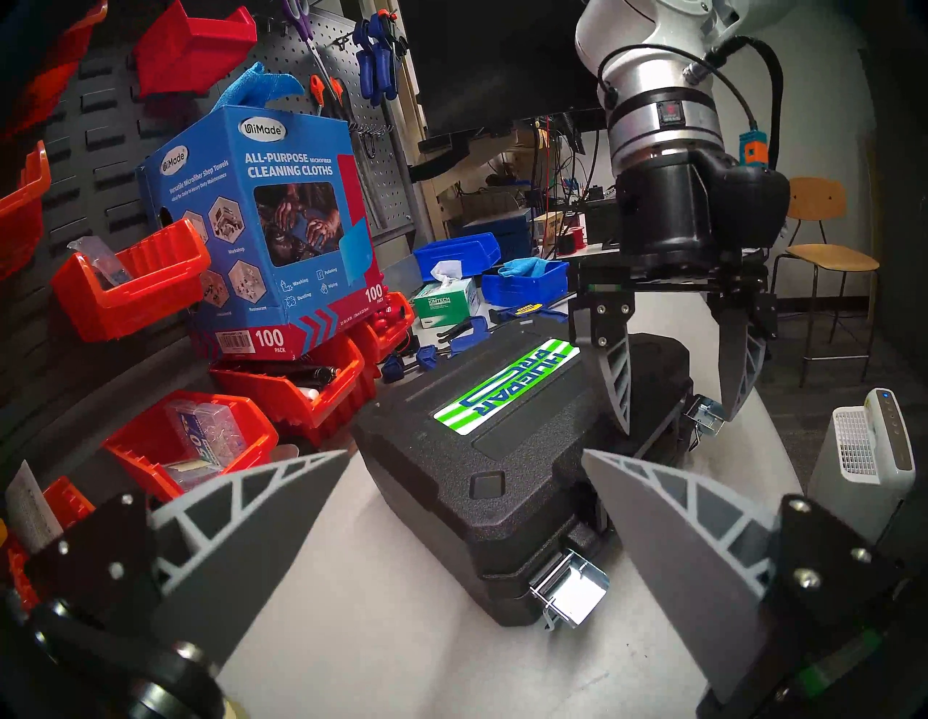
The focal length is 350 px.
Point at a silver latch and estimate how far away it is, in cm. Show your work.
Position in the image: (571, 590)
Opposite edges: (546, 572), (588, 614)
Size in pixels = √((588 − 546)² + (614 − 572)²) = 59 px
Actual size ≈ 3.2 cm
Depth = focal length × actual size / size in pixels = 350 × 3.2 / 59 = 19.0 cm
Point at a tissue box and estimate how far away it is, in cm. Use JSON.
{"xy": [265, 183], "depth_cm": 29.5}
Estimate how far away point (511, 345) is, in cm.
36.9
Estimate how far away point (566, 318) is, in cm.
64.1
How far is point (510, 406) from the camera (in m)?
0.275
